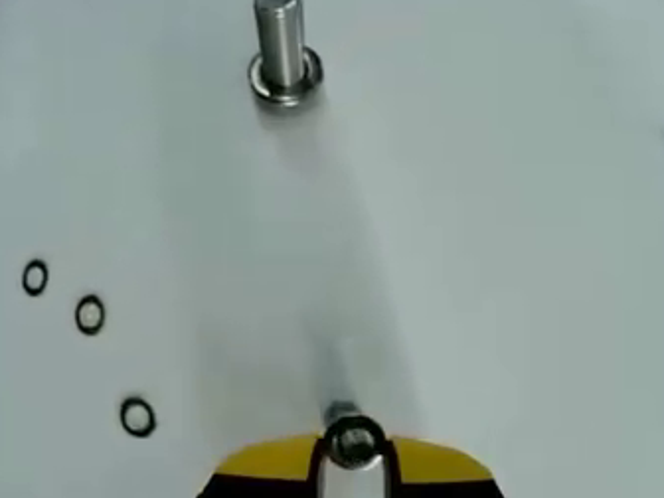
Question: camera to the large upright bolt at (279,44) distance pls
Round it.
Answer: Approx. 15 cm.

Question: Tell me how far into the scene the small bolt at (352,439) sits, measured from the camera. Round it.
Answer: Approx. 12 cm.

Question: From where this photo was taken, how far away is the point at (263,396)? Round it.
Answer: Approx. 17 cm.

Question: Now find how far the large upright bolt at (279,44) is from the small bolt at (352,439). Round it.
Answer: Approx. 15 cm.

